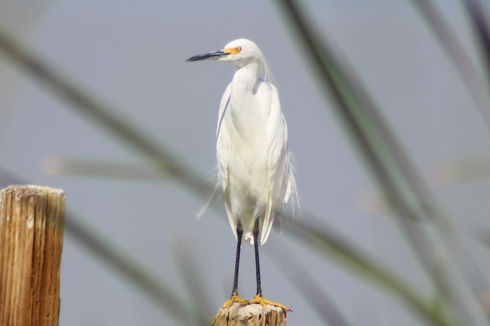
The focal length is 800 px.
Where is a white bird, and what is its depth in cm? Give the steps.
Location: (251, 152)
Opposite edges: (245, 40), (259, 302)
Apparent span = √((259 − 245)² + (302 − 40)²) = 262 px
True span ≈ 48.0 cm
Distance = focal length × true span ÷ apparent span = 800 × 48.0 ÷ 262 = 146.6 cm
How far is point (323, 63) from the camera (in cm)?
58.4
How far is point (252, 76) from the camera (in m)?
1.445
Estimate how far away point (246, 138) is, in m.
1.465
